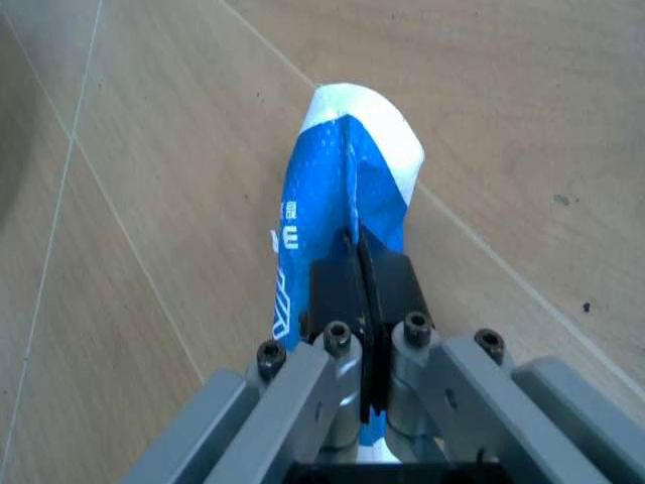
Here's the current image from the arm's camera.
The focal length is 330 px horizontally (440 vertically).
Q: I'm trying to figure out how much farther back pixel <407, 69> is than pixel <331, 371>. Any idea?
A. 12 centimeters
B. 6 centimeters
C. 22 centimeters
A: A
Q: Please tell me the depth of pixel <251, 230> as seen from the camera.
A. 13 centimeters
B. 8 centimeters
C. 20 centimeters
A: C
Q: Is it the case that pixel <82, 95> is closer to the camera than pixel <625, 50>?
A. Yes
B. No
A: B
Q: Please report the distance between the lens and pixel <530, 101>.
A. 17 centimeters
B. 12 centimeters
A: A
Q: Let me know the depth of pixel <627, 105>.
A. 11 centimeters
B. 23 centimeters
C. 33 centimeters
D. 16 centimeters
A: D
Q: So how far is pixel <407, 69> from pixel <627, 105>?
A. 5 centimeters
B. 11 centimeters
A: B
